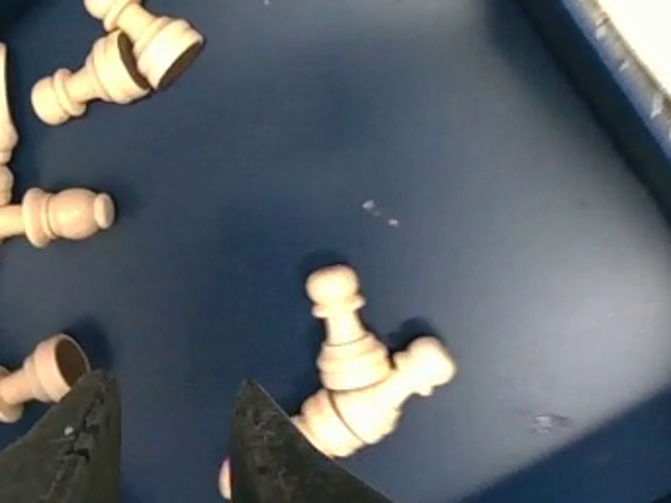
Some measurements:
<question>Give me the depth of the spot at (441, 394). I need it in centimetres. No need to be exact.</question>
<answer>21 centimetres</answer>
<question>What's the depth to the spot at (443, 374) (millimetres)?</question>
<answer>199 millimetres</answer>
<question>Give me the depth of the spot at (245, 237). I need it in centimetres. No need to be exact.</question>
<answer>21 centimetres</answer>
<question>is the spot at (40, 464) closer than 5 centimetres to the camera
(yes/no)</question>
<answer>no</answer>
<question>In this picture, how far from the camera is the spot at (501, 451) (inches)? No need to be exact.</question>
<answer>8 inches</answer>
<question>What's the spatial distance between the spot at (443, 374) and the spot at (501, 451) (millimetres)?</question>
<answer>29 millimetres</answer>
